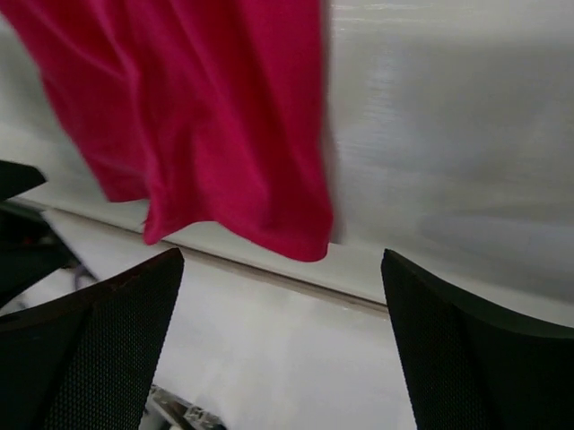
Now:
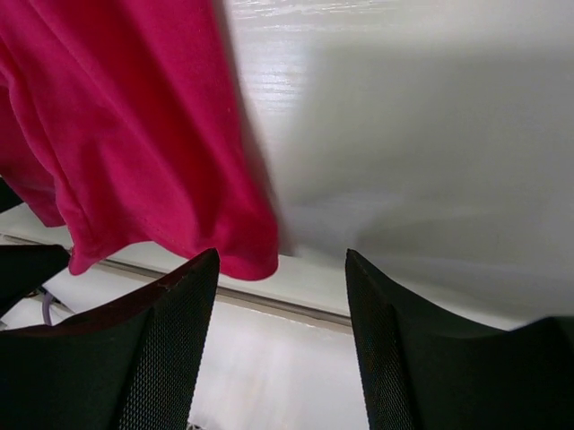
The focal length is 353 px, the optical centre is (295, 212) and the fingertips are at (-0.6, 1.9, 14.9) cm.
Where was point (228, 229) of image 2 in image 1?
[293, 215]
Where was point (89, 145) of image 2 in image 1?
[183, 132]
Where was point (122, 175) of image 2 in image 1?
[205, 160]
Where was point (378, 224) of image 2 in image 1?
[429, 221]
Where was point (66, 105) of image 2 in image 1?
[173, 97]
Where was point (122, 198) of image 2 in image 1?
[200, 180]
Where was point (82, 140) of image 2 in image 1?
[178, 127]
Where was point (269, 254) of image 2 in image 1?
[322, 241]
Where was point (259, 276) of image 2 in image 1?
[310, 259]
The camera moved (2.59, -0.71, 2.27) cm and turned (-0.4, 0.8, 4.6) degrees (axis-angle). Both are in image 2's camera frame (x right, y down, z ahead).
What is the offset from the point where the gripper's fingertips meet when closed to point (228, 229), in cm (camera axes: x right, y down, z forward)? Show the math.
In image 1: (293, 215)
Lens distortion: small
Without the rotation = (293, 215) rotated by (0.4, -0.8, -4.6) degrees = (288, 213)
Shift in x = 288 - 228 = 60 px
Pixels from centre = 288 - 295 = -7 px
Depth = (focal length * move right - pixels from centre * move ahead) / shift = (353 * 2.59 - (-7) * 2.27) / 60 = (914.27 - (-15.89)) / 60 = 930.16 / 60 = 15.5 cm
Right of the camera = (x - centre x) * depth / focal length = (228 - 295) * 15.5 / 353 = -2.9 cm
Down from the camera = (y - centre y) * depth / focal length = (229 - 212) * 15.5 / 353 = 0.7 cm
Offset = (right, down, depth) - fingertips = (-2.9, 0.7, 15.5) - (-0.6, 1.9, 14.9) = (-2.3, -1.2, 0.6) cm
If I closed now, would that point be between the fingertips? maybe
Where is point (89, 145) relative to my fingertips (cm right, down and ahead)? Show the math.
In image 1: (183, 132)
Lens distortion: small
Without the rotation = (183, 132) rotated by (0.4, -0.8, -4.6) degrees = (171, 139)
Shift in x = 171 - 89 = 82 px
Pixels from centre = 171 - 295 = -124 px
Depth = (focal length * move right - pixels from centre * move ahead) / shift = (353 * 2.59 - (-124) * 2.27) / 82 = (914.27 - (-281.48)) / 82 = 1195.75 / 82 = 14.6 cm
Right of the camera = (x - centre x) * depth / focal length = (89 - 295) * 14.6 / 353 = -8.5 cm
Down from the camera = (y - centre y) * depth / focal length = (145 - 212) * 14.6 / 353 = -2.8 cm
Offset = (right, down, depth) - fingertips = (-8.5, -2.8, 14.6) - (-0.6, 1.9, 14.9) = (-7.9, -4.7, -0.3) cm
If I closed now, would that point be between the fingertips? no
